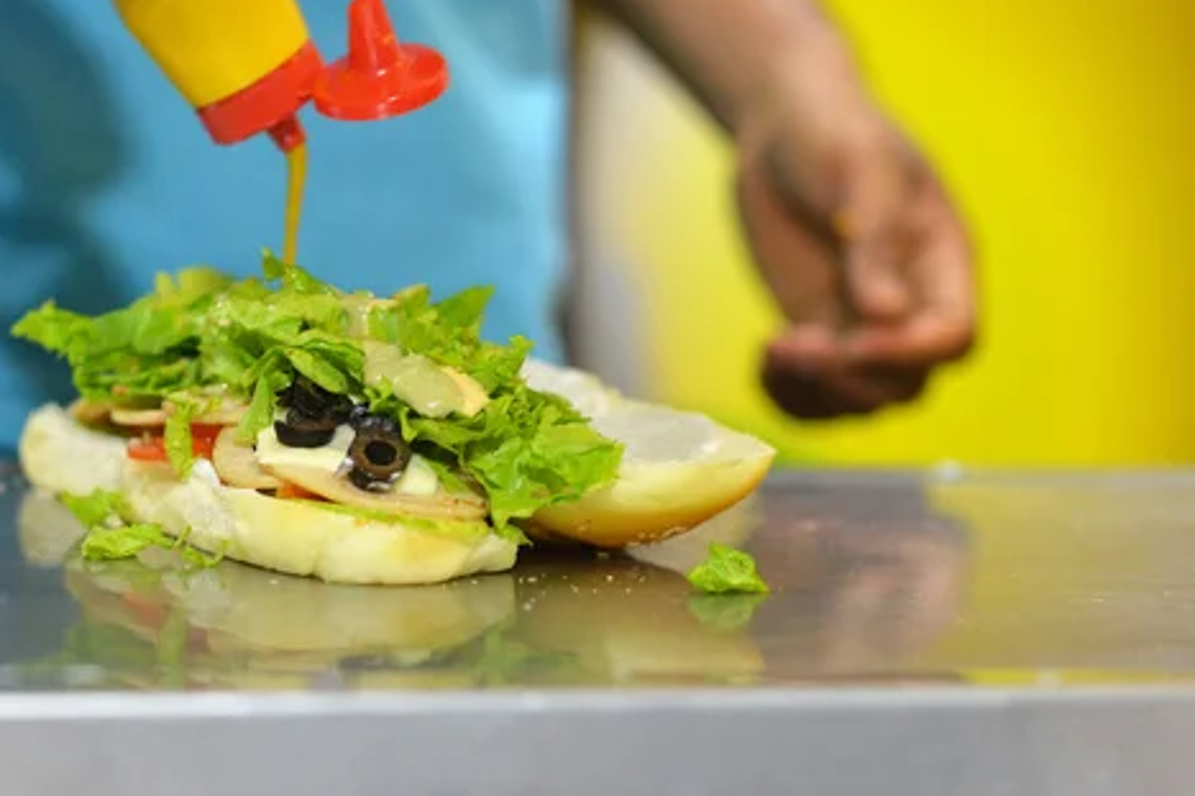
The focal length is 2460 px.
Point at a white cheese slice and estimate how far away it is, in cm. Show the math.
Location: (339, 456)
Endpoints: (257, 444), (436, 479)
Size in pixels = sqrt((436 - 257)^2 + (479 - 444)^2) = 182 px
Physical size ≈ 5.6 cm
Depth = focal length * physical size / size in pixels = 2460 * 5.6 / 182 = 75.7 cm
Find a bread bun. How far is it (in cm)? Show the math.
Location: (405, 556)
Endpoints: (42, 490), (763, 474)
Size in pixels = sqrt((763 - 42)^2 + (490 - 474)^2) = 721 px
Physical size ≈ 22.7 cm
Depth = focal length * physical size / size in pixels = 2460 * 22.7 / 721 = 77.5 cm
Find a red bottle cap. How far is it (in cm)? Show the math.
Location: (377, 70)
Endpoints: (316, 88), (438, 55)
Size in pixels = sqrt((438 - 316)^2 + (88 - 55)^2) = 126 px
Physical size ≈ 4.1 cm
Depth = focal length * physical size / size in pixels = 2460 * 4.1 / 126 = 80.0 cm
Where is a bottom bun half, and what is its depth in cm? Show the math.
Location: (252, 513)
Endpoints: (21, 451), (502, 569)
Size in pixels = sqrt((502 - 21)^2 + (569 - 451)^2) = 495 px
Physical size ≈ 15.2 cm
Depth = focal length * physical size / size in pixels = 2460 * 15.2 / 495 = 75.5 cm
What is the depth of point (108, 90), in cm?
103.9
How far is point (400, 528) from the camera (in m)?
0.737
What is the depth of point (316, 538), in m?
0.742
